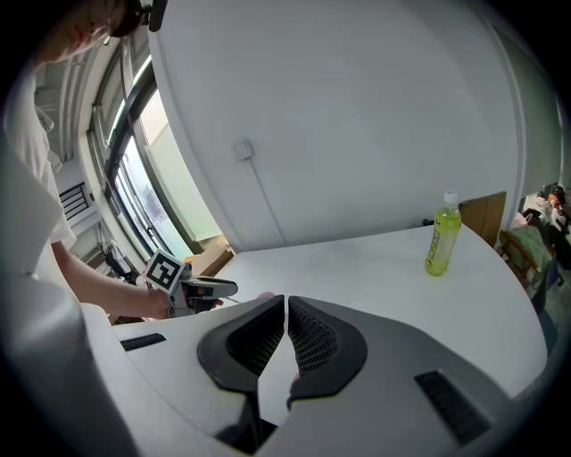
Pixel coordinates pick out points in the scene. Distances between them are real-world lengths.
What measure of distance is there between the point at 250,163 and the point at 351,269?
1.970 ft

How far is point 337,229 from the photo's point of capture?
648mm

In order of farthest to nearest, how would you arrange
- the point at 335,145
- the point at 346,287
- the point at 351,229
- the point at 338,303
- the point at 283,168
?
the point at 351,229 → the point at 283,168 → the point at 335,145 → the point at 346,287 → the point at 338,303

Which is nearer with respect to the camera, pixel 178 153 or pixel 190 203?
pixel 178 153

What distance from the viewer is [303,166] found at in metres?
0.542

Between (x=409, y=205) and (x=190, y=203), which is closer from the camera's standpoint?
(x=409, y=205)

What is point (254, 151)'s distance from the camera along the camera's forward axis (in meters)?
0.550

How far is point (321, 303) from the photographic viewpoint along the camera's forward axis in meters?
0.085

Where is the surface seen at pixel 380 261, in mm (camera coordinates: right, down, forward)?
(290, 99, 367)

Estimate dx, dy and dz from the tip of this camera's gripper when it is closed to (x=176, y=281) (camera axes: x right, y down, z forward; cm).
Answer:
(-20.5, 4.5, 10.0)

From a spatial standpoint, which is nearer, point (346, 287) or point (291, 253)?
point (346, 287)

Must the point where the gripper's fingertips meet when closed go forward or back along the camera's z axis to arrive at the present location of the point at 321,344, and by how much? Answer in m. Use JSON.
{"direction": "back", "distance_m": 0.047}

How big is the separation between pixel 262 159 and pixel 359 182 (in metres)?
0.433

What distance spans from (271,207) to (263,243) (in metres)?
0.237

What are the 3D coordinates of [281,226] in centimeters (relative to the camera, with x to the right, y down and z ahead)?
(-2.9, -2.0, 71.2)

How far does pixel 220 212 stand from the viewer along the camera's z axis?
29.15 inches

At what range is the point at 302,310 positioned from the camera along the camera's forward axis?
81 mm

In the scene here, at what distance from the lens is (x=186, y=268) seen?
258 millimetres

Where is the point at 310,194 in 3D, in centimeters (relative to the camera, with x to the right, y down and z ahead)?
(10.4, -16.3, 59.5)

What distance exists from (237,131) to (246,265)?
0.634 meters

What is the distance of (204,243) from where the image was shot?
1446 mm

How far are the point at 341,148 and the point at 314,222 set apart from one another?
1.159ft

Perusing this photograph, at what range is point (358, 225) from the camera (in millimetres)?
612

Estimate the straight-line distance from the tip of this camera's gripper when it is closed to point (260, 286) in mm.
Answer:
421

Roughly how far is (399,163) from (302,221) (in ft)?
1.684

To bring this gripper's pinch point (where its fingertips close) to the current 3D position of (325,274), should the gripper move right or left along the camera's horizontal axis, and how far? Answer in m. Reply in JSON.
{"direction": "right", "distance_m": 0.132}

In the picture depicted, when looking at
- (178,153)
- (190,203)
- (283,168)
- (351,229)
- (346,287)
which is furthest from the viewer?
(190,203)
